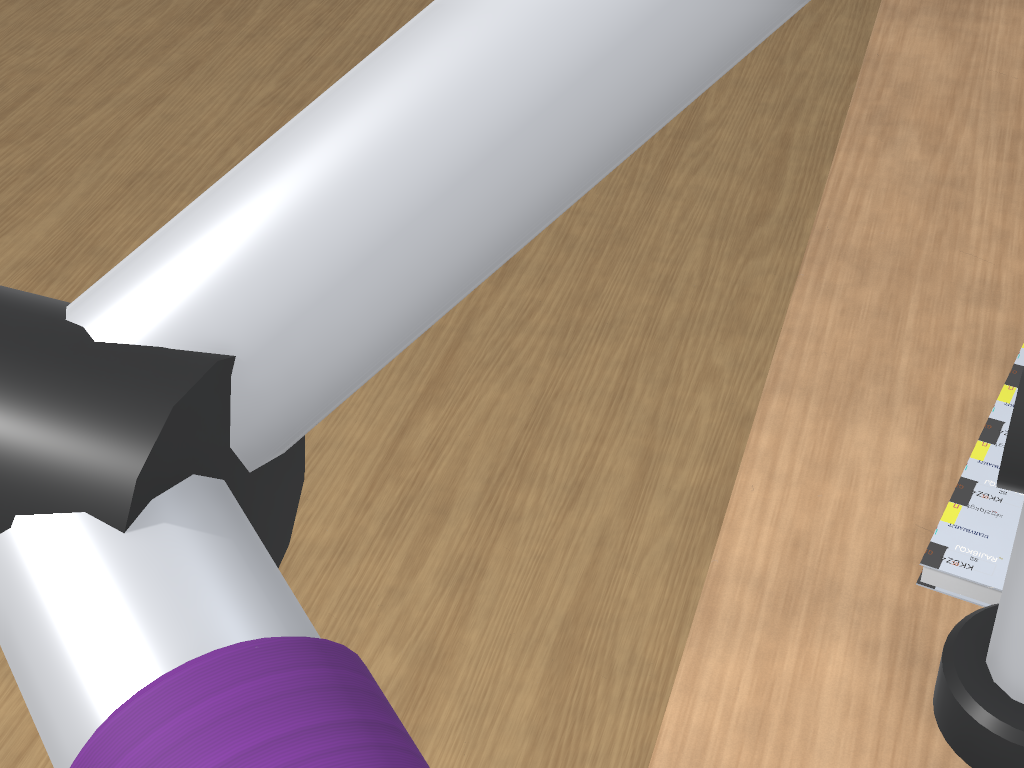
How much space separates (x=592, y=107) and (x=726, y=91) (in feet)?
8.697

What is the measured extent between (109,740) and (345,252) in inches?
3.85

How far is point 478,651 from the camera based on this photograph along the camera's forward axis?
1772mm

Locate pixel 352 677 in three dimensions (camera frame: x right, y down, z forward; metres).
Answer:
(-0.026, 0.047, 0.244)

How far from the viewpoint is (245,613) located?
9.81 inches

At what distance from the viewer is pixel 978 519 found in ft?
2.404

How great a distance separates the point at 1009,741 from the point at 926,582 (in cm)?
12.1

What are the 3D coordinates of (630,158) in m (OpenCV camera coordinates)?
(0.209, -0.397, 2.674)

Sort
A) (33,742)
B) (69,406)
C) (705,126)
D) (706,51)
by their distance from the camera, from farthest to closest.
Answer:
(705,126) → (33,742) → (706,51) → (69,406)

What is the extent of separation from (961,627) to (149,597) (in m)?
0.480

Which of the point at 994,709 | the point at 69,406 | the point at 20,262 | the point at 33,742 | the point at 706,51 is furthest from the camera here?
the point at 20,262

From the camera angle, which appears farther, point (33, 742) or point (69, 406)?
point (33, 742)

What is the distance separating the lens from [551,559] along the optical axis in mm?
1889

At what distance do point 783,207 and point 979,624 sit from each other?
1936mm

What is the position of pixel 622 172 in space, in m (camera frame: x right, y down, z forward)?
(0.192, -0.367, 2.636)

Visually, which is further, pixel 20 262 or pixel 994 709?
pixel 20 262

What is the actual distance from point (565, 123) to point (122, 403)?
0.319ft

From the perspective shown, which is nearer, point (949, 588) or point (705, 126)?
point (949, 588)

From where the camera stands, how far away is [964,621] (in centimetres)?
65.5

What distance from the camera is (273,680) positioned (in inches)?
9.19

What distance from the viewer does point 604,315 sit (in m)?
2.299

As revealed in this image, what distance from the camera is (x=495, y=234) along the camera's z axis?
0.960 feet

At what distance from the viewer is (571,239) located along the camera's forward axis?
2470 millimetres
